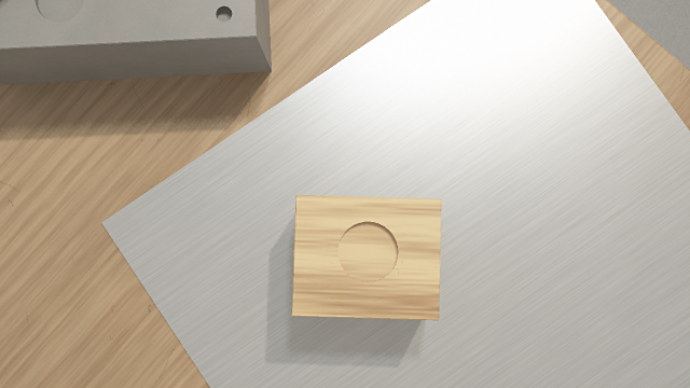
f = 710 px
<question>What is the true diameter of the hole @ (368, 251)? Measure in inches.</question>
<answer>1.2 in.</answer>
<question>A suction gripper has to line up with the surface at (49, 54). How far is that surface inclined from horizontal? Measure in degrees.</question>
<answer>90°.</answer>
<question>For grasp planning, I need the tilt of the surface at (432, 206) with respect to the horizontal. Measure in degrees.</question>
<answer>0°.</answer>
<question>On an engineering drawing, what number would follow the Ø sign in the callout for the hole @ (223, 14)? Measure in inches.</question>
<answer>0.3 in.</answer>
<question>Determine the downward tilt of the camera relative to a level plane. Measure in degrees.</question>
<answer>86°.</answer>
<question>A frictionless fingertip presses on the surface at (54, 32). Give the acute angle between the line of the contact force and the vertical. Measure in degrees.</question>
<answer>0°.</answer>
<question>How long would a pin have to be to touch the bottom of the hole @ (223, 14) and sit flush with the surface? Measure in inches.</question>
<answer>0.2 in.</answer>
